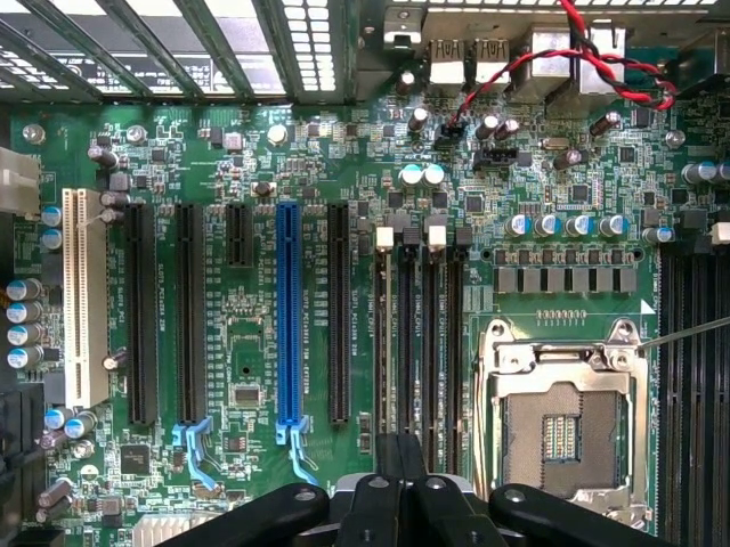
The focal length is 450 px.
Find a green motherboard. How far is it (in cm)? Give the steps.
Pixel: (389, 325)
Edge pixels: (366, 105), (375, 460)
Size in the image = sqrt((375 - 366)^2 + (460 - 105)^2) = 355 px
True size: about 15.1 cm
Distance from the camera = focal length * true size / size in the image = 450 * 15.1 / 355 = 19.1 cm
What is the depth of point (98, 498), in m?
0.189
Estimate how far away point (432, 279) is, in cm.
18.9
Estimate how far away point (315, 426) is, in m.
0.192
